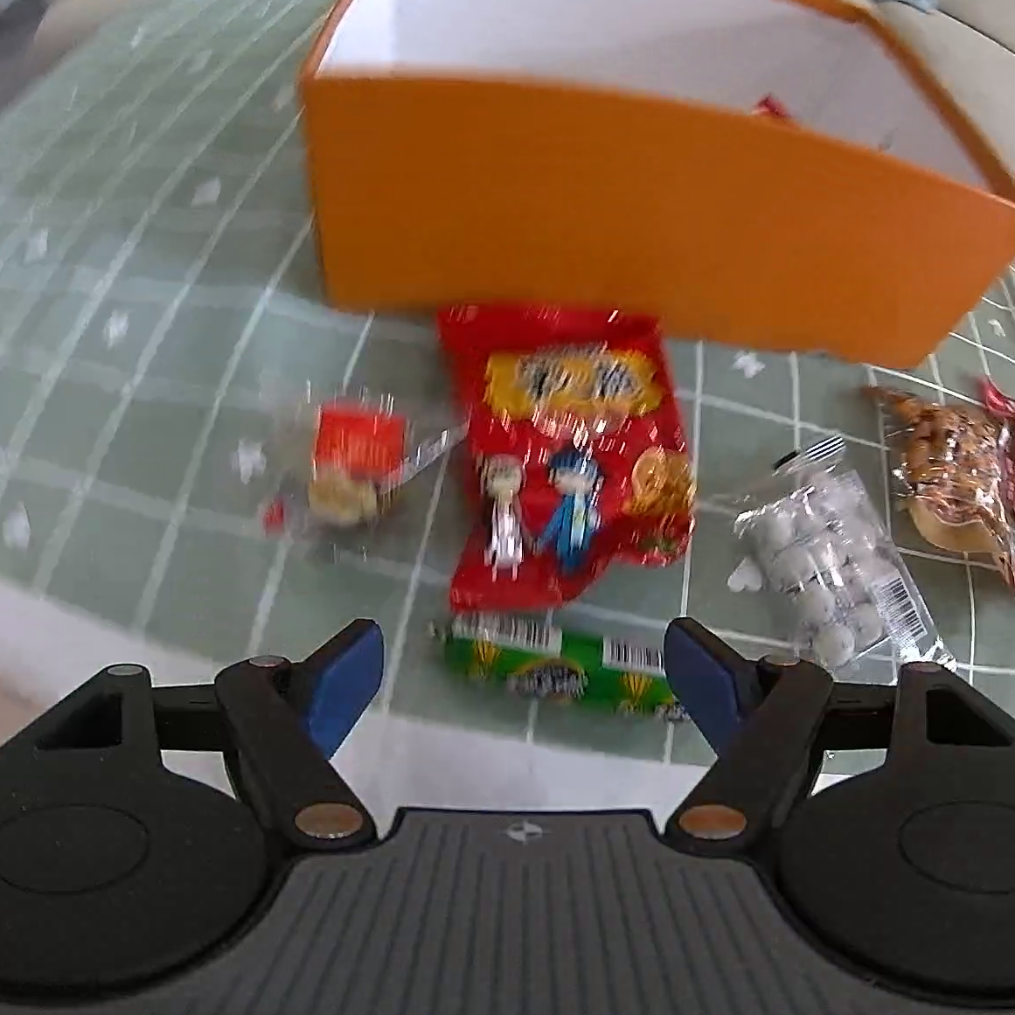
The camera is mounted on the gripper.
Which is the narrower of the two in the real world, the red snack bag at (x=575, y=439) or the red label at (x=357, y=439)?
the red label
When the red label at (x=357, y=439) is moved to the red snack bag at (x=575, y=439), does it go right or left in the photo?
right
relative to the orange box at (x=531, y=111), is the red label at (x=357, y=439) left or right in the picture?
left
